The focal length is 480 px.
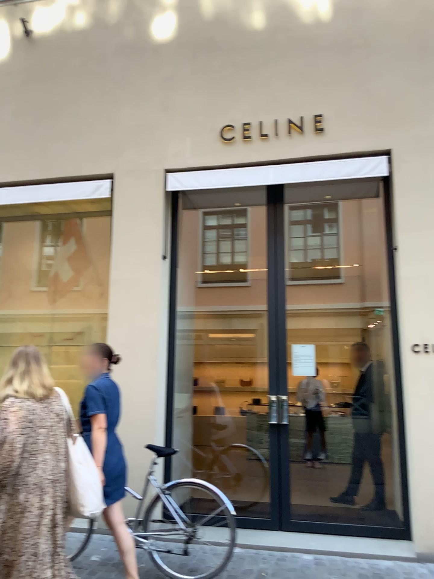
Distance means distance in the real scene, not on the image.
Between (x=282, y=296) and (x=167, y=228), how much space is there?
4.45 feet

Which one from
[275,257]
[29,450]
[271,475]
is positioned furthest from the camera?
[275,257]

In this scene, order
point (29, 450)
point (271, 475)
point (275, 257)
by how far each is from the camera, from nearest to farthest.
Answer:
1. point (29, 450)
2. point (271, 475)
3. point (275, 257)

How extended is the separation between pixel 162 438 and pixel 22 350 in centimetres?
219

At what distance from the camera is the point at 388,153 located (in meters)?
4.52

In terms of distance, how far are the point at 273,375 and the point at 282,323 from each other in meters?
0.51

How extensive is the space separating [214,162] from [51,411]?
3113mm

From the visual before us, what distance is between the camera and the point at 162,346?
15.2ft

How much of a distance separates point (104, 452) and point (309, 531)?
223 centimetres

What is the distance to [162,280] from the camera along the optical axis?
15.6 feet

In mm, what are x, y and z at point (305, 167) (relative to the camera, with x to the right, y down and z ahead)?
(838, -1156, 4621)

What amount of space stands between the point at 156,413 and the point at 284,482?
135 centimetres

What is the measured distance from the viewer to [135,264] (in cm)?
482

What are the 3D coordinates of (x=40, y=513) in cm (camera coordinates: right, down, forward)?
(-90, 115, 245)

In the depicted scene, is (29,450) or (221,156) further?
(221,156)

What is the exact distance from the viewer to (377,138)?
186 inches

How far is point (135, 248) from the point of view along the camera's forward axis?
4.86 m

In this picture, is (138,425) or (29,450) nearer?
(29,450)

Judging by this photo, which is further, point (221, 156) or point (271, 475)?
point (221, 156)

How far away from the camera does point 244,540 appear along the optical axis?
13.5 ft

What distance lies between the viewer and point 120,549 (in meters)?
3.19

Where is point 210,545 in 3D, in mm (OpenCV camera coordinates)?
(-65, 2168, 4059)

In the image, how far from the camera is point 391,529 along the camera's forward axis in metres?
4.11
